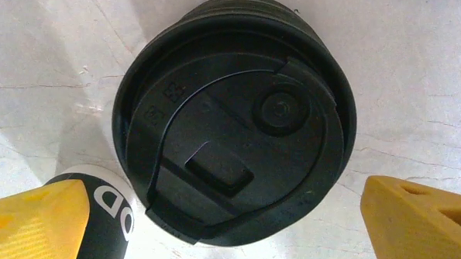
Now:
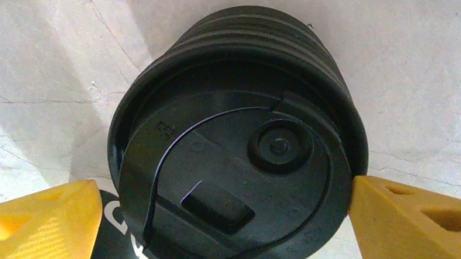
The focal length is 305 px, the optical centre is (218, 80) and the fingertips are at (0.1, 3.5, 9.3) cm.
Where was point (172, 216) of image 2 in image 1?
[175, 178]
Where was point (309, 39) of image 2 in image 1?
[299, 20]
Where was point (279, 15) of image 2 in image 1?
[269, 0]
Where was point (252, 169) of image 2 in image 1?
[254, 131]
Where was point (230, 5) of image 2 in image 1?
out of view
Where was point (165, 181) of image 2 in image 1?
[171, 142]
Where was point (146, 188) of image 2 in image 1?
[153, 149]
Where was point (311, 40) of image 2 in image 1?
[301, 21]
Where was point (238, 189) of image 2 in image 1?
[241, 150]
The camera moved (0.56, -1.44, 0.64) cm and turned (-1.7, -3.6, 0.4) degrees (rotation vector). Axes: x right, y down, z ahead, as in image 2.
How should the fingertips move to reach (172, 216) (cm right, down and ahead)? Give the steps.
Same point in image 1: (175, 178)
Lens distortion: small
With the camera's turn undone = (175, 178) rotated by (1.7, 3.6, -0.4) degrees = (195, 168)
Parallax in y = 168 - 216 = -48 px
Pixels from centre = 168 - 80 = 88 px
Depth = (focal length * move down - pixels from centre * move ahead) / parallax = (305 * (-1.44) - 88 * 0.64) / (-48) = (-439.2 - 56.32) / (-48) = -495.52 / (-48) = 10.3 cm
Right of the camera = (x - centre x) * depth / focal length = (172 - 218) * 10.3 / 305 = -1.6 cm
Down from the camera = (y - centre y) * depth / focal length = (216 - 80) * 10.3 / 305 = 4.6 cm
From the fingertips = (right, down, depth) - fingertips = (-1.6, 4.6, 10.3) - (0.1, 3.5, 9.3) = (-1.7, 1.1, 1.0) cm
Between the fingers? maybe
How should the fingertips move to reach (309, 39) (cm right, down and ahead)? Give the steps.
Same point in image 1: (299, 20)
Lens distortion: small
With the camera's turn undone = (299, 20) rotated by (1.7, 3.6, -0.4) degrees = (320, 9)
Parallax in y = 9 - 39 = -30 px
Pixels from centre = 9 - 80 = -71 px
Depth = (focal length * move down - pixels from centre * move ahead) / parallax = (305 * (-1.44) - (-71) * 0.64) / (-30) = (-439.2 - (-45.44)) / (-30) = -393.76 / (-30) = 13.1 cm
Right of the camera = (x - centre x) * depth / focal length = (309 - 218) * 13.1 / 305 = 3.9 cm
Down from the camera = (y - centre y) * depth / focal length = (39 - 80) * 13.1 / 305 = -1.8 cm
From the fingertips = (right, down, depth) - fingertips = (3.9, -1.8, 13.1) - (0.1, 3.5, 9.3) = (3.8, -5.3, 3.8) cm
Between the fingers? no
